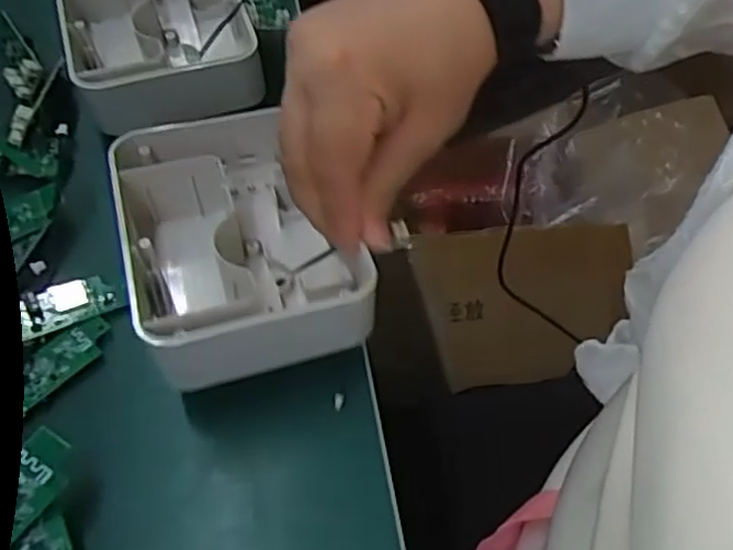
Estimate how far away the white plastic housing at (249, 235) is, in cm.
34.3
